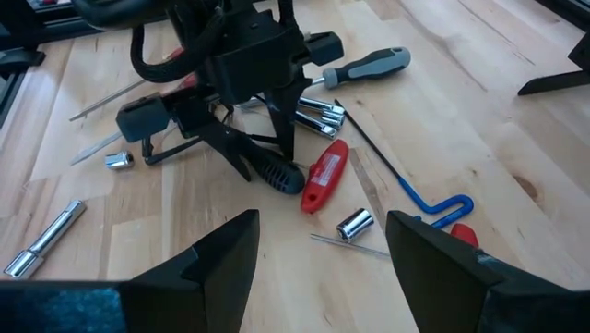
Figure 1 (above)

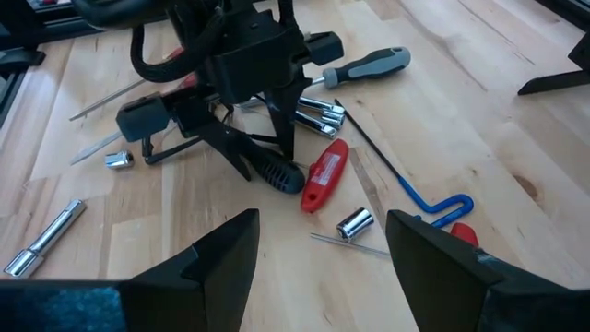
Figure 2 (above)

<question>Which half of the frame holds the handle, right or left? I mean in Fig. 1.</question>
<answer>Right.</answer>
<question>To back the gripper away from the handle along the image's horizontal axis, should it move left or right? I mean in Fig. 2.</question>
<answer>Left.</answer>
